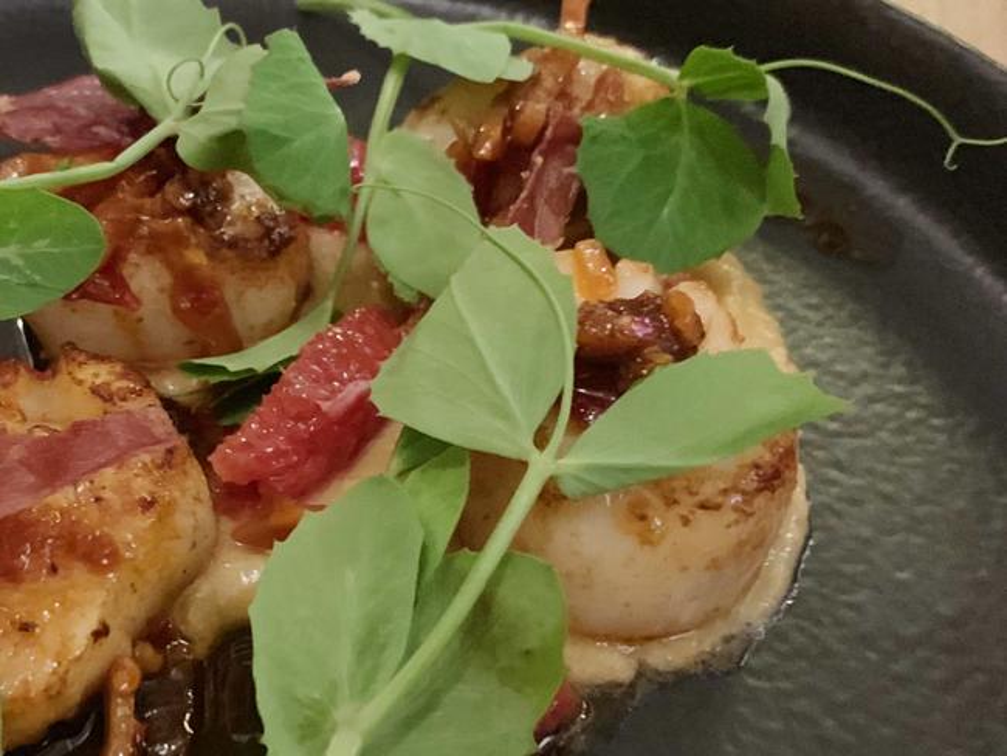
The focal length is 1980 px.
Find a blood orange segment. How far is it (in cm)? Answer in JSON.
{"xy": [313, 411], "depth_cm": 25.2}
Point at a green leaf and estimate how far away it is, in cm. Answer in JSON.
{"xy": [691, 419], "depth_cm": 22.5}
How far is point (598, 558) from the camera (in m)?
0.24
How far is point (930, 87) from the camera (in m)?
0.30
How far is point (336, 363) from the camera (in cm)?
25.6
